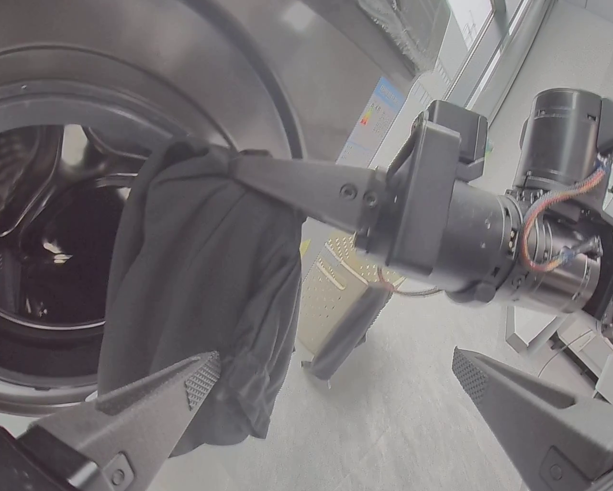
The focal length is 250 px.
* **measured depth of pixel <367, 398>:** 71.5 centimetres
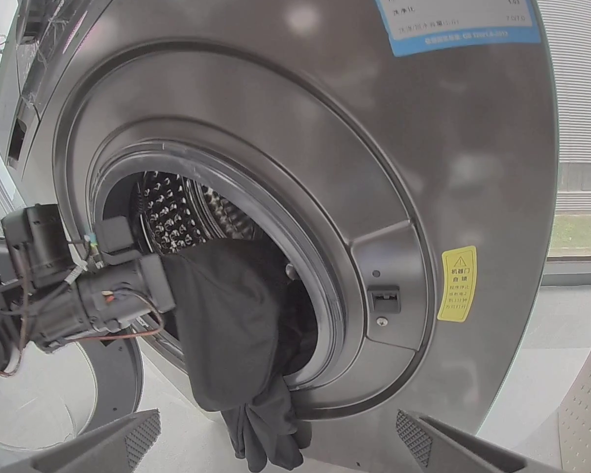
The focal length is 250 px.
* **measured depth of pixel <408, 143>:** 11.4 centimetres
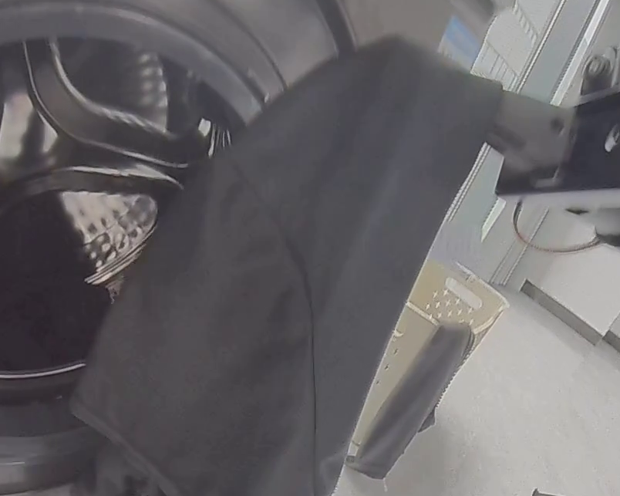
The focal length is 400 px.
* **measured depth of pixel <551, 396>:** 128.1 centimetres
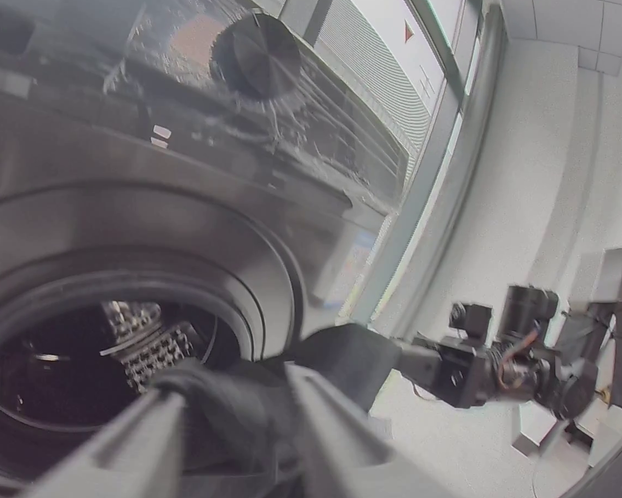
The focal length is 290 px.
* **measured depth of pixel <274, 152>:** 20.4 centimetres
